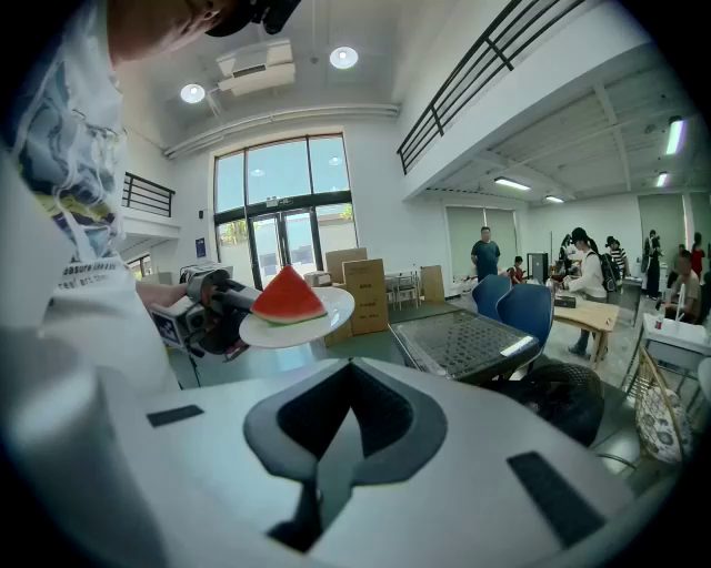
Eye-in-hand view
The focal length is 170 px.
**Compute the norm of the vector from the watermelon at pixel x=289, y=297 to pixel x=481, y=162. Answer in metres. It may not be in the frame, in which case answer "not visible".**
3.79

